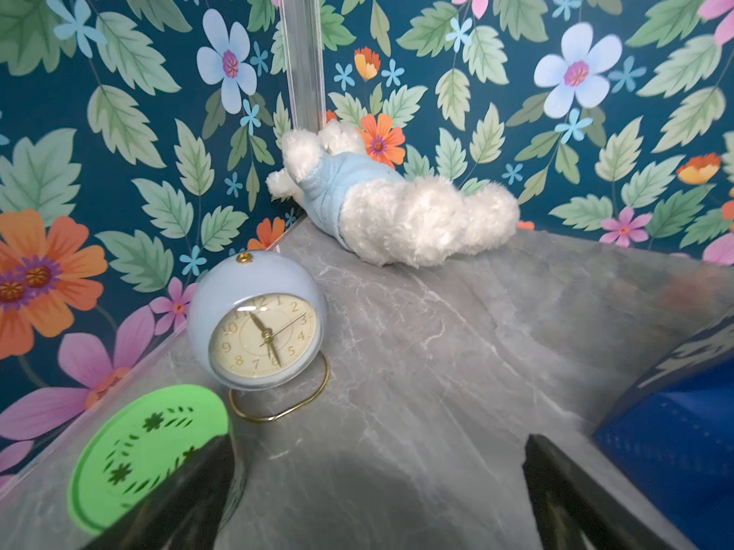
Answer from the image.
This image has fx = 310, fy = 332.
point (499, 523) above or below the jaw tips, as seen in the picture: below
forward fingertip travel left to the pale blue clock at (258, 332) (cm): 10.6
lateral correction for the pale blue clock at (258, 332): left
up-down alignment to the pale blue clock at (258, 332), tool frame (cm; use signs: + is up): -3.6
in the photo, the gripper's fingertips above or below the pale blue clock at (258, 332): below
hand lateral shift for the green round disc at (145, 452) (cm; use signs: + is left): +12.1
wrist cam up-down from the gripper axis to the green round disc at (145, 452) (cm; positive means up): -5.6
